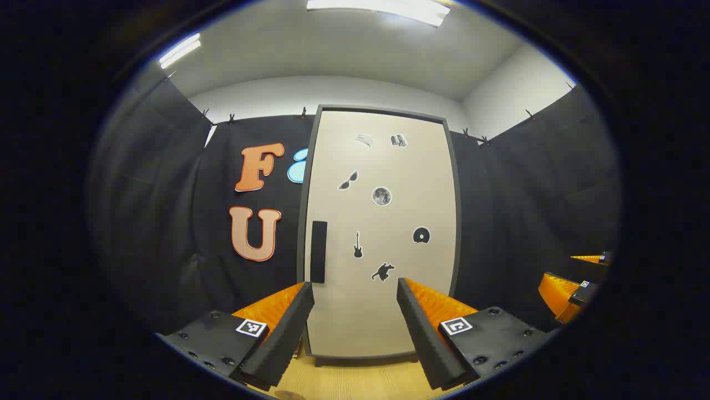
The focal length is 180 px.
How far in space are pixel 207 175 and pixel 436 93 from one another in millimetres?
2555

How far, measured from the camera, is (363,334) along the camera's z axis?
32.2 cm

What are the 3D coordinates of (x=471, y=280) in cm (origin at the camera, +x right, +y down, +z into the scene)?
(65.2, 49.2, 73.7)

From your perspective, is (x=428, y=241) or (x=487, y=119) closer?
(x=428, y=241)

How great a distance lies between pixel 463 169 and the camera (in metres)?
0.881

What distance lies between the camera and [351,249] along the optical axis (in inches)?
13.71

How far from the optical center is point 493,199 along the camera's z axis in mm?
820

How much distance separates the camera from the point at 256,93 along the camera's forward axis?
4.774 feet

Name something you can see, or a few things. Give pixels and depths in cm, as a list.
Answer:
- black vertical handle (318, 251): 31.9 cm

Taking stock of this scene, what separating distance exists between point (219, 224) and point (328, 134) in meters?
0.826

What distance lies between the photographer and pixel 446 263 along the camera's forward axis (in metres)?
0.343

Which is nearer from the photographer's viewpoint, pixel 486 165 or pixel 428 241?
pixel 428 241

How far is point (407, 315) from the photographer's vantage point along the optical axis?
0.330 ft

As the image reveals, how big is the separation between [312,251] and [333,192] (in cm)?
14.5

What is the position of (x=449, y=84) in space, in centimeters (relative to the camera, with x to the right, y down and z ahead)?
(116.0, -164.0, 147.5)

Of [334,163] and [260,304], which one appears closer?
[260,304]

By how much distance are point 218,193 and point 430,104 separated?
2179 millimetres

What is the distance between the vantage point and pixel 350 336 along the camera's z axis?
0.322 m
